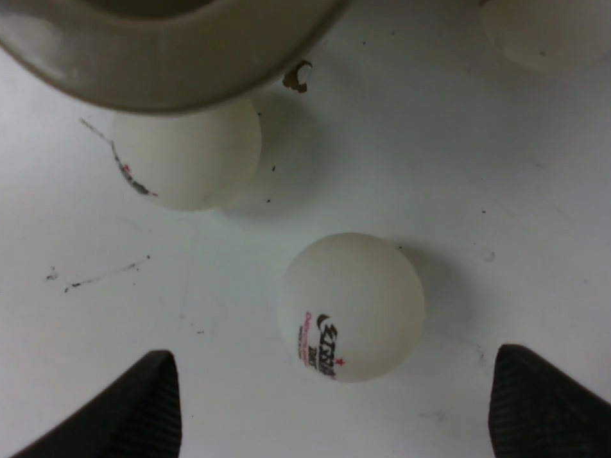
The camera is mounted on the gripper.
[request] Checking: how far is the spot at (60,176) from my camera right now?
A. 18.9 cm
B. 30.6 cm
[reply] A
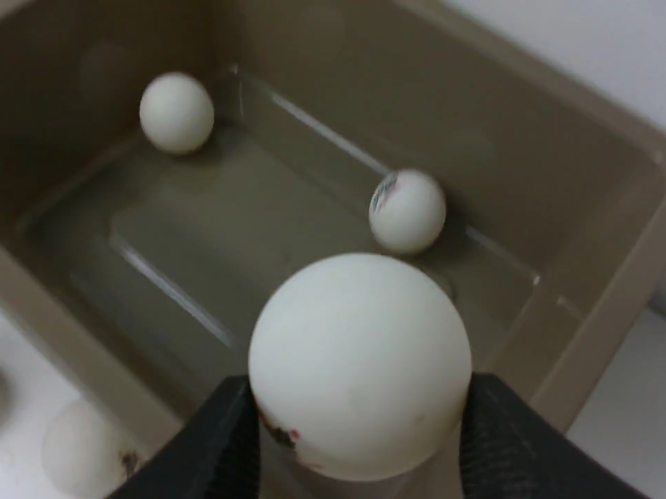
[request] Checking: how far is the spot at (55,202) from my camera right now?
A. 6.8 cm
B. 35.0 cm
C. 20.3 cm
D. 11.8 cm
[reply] B
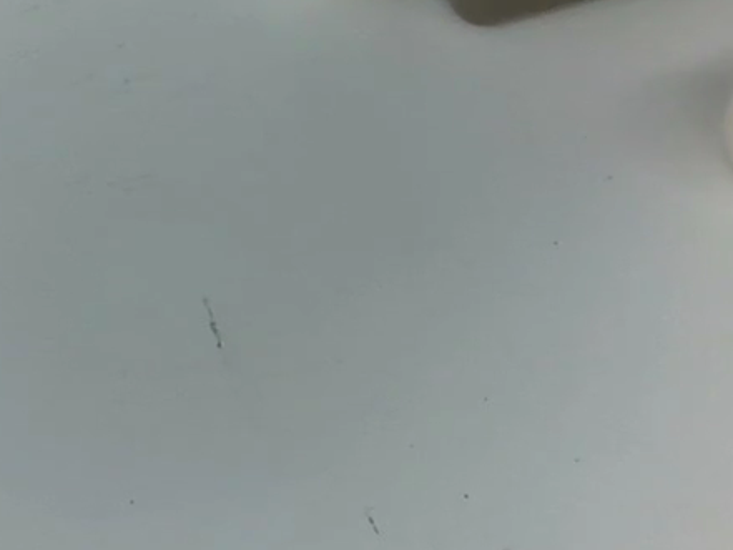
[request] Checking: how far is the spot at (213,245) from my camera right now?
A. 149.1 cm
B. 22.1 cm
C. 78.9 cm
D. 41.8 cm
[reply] D
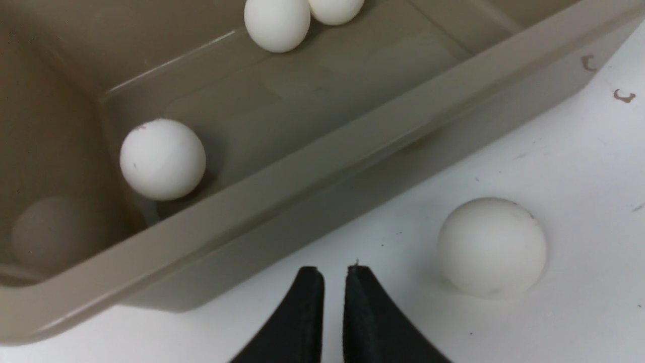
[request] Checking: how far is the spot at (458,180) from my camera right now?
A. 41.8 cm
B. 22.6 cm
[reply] B
